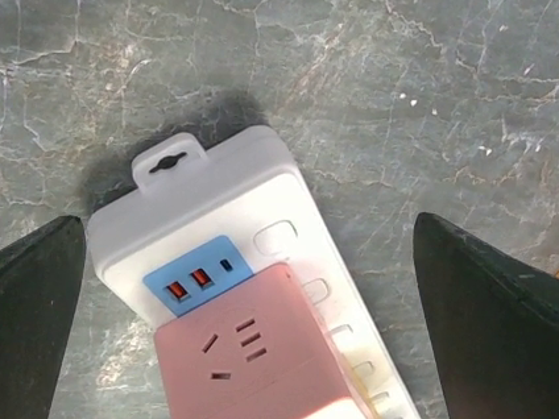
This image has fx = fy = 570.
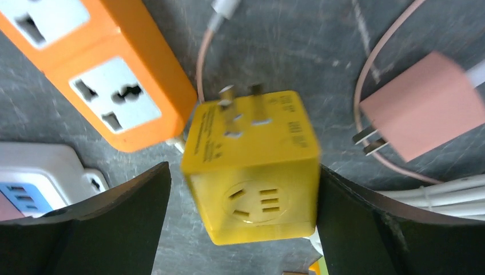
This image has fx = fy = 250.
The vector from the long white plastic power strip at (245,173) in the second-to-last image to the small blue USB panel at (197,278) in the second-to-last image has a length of 4.7 centimeters.
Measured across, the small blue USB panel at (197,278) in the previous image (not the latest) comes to 3.4 centimeters.
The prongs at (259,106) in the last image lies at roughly 13.5 centimeters from the camera.
